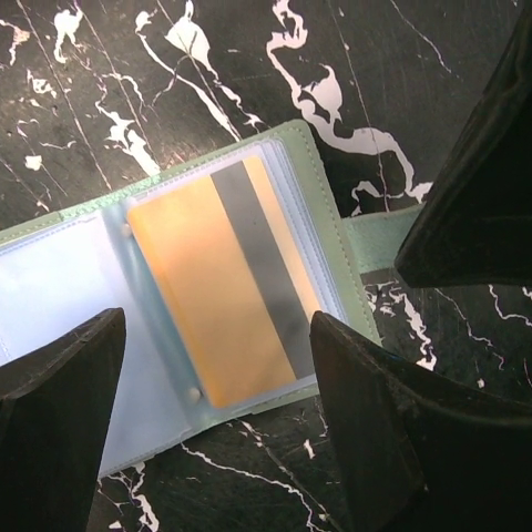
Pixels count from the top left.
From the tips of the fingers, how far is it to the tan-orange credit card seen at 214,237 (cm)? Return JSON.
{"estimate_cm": 3.3}
